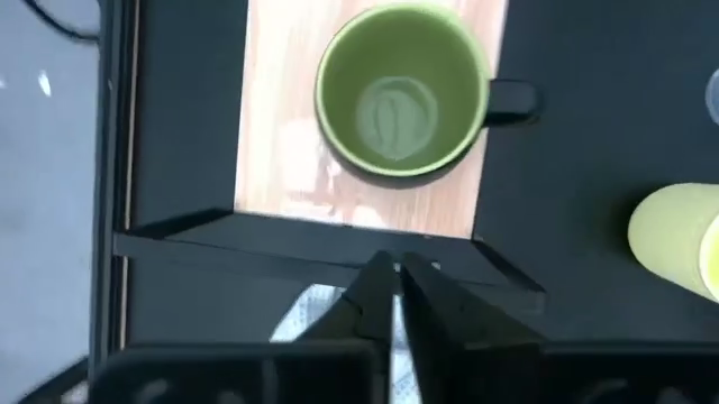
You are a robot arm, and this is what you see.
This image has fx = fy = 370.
(1) From the camera's viewpoint, is the spot at pixel (674, 308) closer in than the spot at pixel (491, 17)?
Solution: No
(2) From the camera's viewpoint, is the spot at pixel (8, 196) closer in than the spot at pixel (576, 267)?
Solution: No
(3) From the camera's viewpoint, is the spot at pixel (281, 137) closer in than the spot at pixel (87, 109)?
Solution: Yes
(4) How far would I have to move to get from the spot at pixel (576, 267) to the spot at pixel (8, 196) in a straight line?
Solution: 168.2 centimeters
